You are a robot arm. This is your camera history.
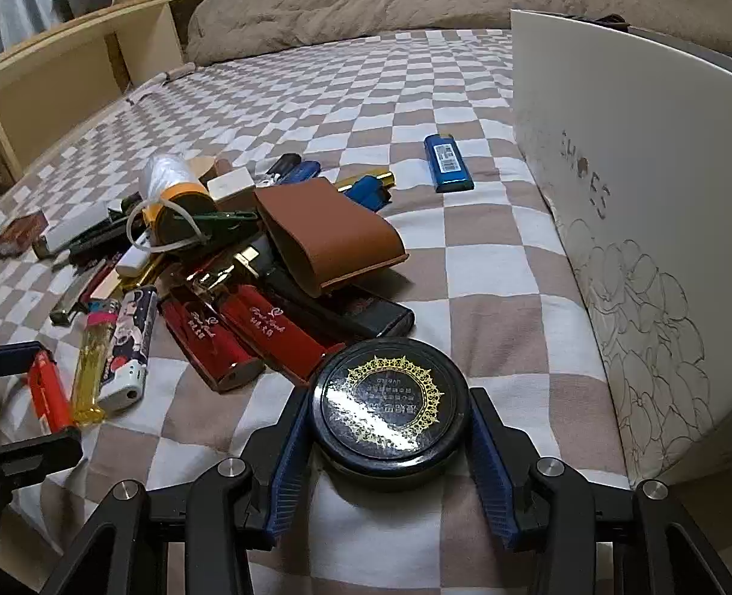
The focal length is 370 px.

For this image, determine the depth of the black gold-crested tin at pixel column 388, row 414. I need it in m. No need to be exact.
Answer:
roughly 0.10 m
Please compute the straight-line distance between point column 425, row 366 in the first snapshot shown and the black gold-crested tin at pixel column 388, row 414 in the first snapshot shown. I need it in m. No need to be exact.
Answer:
roughly 0.02 m
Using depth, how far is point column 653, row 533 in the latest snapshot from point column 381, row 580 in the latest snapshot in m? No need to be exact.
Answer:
roughly 0.07 m
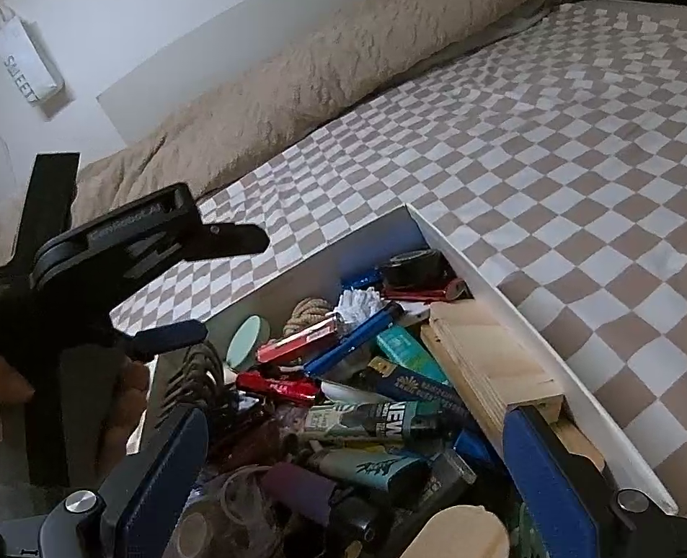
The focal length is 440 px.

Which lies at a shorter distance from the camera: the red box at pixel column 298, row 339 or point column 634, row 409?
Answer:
point column 634, row 409
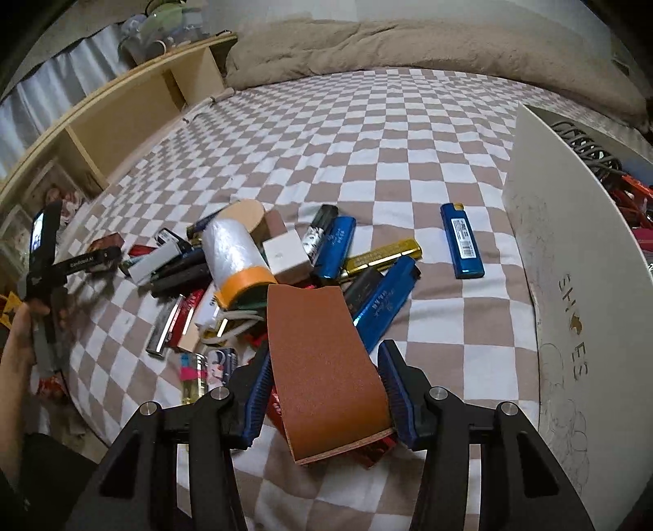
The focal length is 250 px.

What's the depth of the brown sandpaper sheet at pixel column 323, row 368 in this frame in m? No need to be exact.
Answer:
roughly 0.10 m
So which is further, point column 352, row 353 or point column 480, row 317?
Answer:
point column 480, row 317
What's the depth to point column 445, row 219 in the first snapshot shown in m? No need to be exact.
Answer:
roughly 0.20 m
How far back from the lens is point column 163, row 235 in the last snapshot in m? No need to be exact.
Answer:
roughly 0.28 m
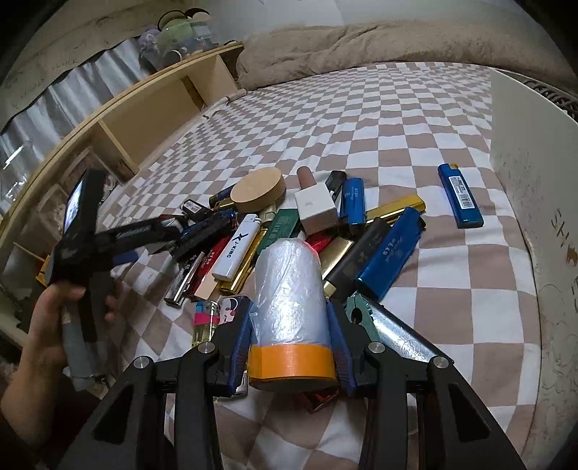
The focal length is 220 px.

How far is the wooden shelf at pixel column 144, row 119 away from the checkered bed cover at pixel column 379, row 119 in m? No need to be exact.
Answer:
roughly 1.00 m
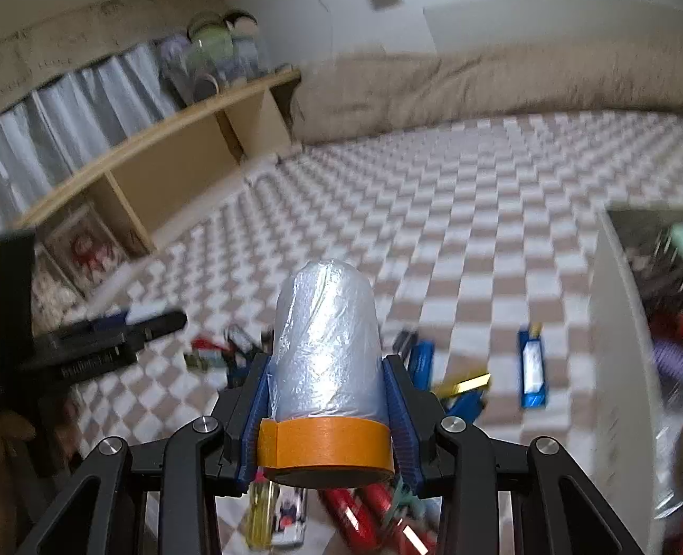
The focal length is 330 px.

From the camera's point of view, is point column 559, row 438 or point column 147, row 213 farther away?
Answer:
point column 147, row 213
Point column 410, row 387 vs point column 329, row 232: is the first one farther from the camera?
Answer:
no
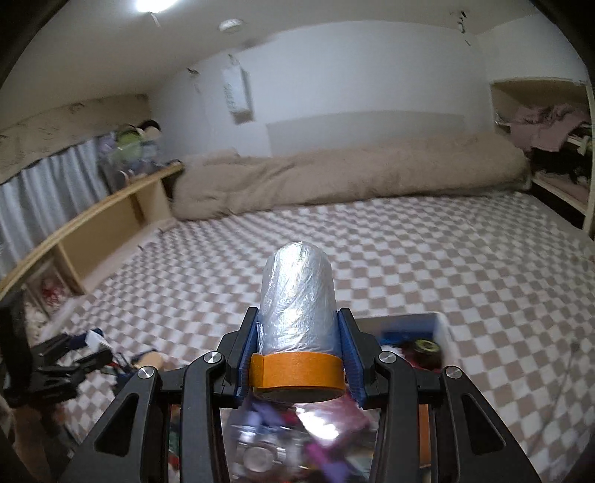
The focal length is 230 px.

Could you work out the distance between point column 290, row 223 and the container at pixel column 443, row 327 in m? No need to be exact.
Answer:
roughly 0.73 m
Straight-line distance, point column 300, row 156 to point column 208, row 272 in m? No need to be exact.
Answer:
roughly 0.74 m
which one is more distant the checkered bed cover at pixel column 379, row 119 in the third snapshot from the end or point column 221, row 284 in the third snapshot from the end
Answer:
the checkered bed cover at pixel column 379, row 119 in the third snapshot from the end
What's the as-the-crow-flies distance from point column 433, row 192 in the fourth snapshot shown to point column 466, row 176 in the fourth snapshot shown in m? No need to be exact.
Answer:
roughly 0.05 m
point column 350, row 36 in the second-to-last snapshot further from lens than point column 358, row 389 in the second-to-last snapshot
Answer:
yes
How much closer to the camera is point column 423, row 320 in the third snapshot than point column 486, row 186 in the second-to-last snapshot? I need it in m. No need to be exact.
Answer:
0.35 m
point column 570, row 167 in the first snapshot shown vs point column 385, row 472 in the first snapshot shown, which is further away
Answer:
point column 570, row 167 in the first snapshot shown
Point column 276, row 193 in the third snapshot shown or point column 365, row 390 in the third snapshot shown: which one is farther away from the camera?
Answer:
point column 276, row 193 in the third snapshot shown
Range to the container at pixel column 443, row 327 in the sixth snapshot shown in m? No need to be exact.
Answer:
roughly 0.25 m
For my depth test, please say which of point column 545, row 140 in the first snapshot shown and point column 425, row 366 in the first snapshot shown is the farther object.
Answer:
point column 545, row 140 in the first snapshot shown
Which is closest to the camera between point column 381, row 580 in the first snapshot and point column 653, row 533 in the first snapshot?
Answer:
point column 653, row 533 in the first snapshot
